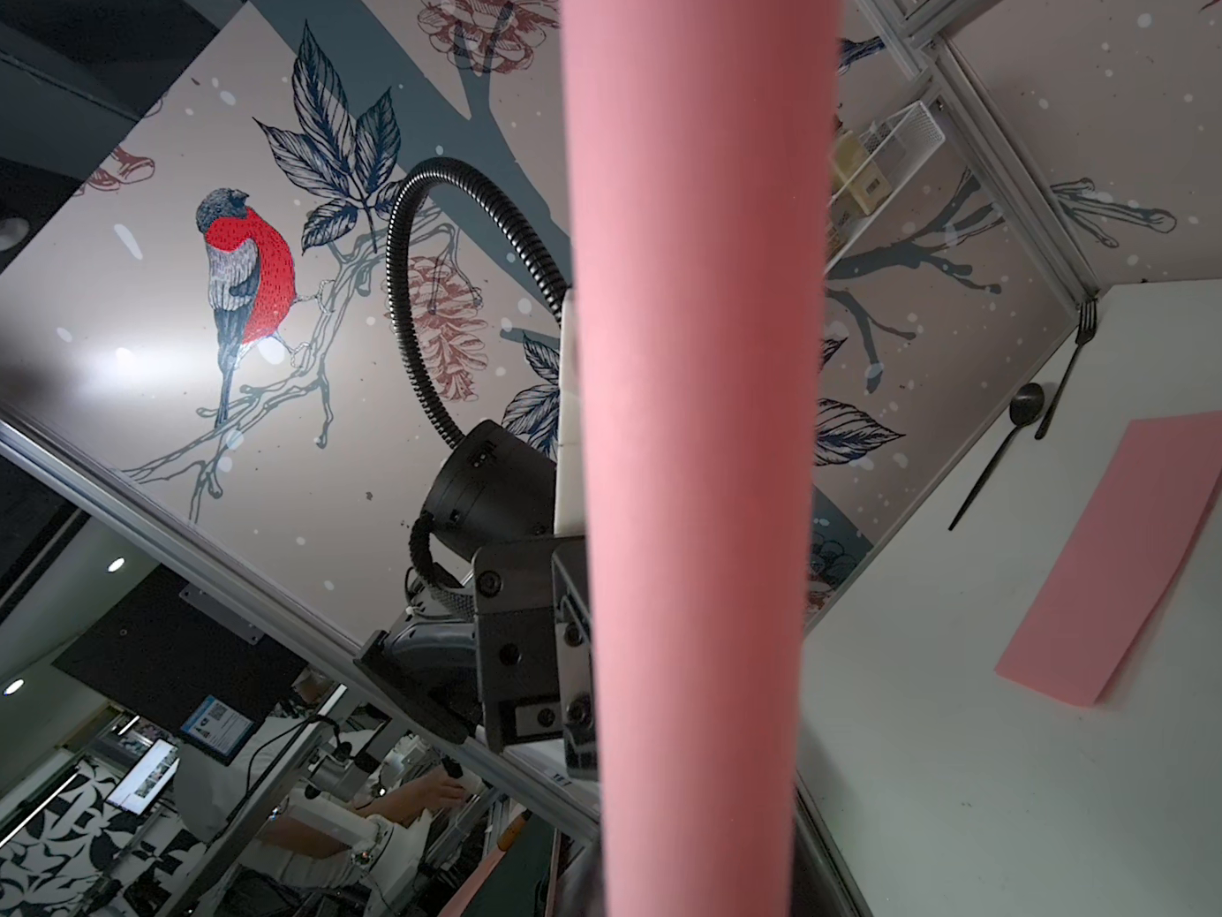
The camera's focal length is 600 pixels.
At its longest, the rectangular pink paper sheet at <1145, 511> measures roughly 30.1 cm.
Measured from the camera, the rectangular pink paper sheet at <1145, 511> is 55.2 cm away.
